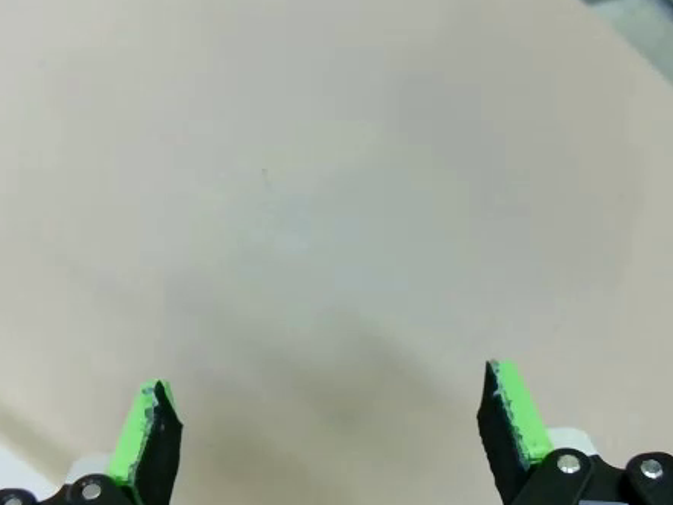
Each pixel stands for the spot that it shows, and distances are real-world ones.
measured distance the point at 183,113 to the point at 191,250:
6.5 centimetres.
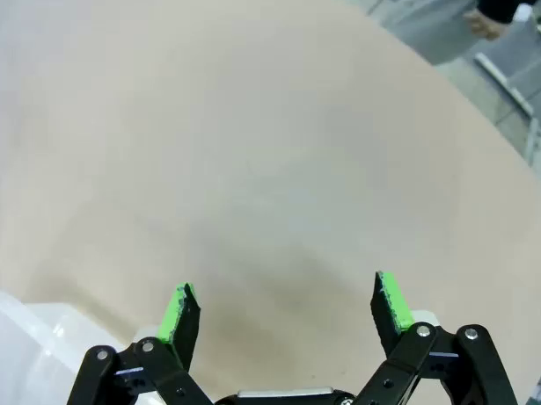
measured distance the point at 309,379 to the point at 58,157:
28.3 centimetres.
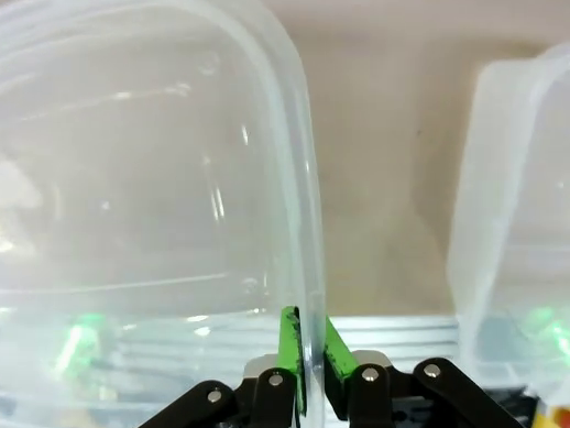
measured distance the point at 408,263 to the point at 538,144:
13.2 centimetres.
